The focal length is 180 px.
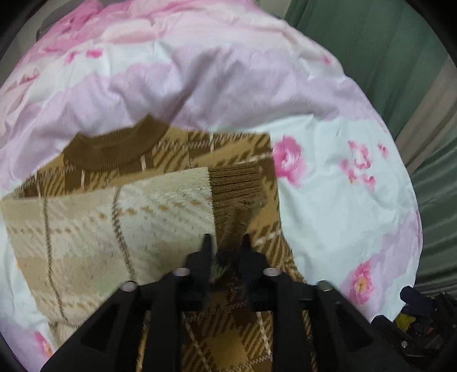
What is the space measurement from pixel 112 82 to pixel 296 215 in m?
0.279

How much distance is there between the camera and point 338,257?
0.624 feet

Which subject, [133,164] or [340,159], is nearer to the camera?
[133,164]

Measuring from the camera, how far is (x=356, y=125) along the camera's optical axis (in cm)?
27.8

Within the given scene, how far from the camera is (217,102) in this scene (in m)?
0.193

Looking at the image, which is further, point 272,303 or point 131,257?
point 131,257

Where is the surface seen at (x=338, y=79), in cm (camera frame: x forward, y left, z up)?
(29.4, -27.5, 28.1)

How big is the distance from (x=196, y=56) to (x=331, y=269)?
0.310 m

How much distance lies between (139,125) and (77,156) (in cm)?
8.6

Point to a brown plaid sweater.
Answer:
(234, 149)

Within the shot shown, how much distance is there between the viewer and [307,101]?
207 millimetres

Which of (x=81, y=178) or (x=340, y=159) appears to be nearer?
(x=81, y=178)

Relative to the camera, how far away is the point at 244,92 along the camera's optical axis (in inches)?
7.39

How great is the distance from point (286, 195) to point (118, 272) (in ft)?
0.637

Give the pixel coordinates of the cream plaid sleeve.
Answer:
[114,217]

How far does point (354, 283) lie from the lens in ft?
0.610

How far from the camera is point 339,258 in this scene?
19.0cm

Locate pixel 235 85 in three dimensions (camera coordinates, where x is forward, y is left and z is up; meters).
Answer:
(0.182, -0.011, 0.131)

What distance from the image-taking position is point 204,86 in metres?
0.180
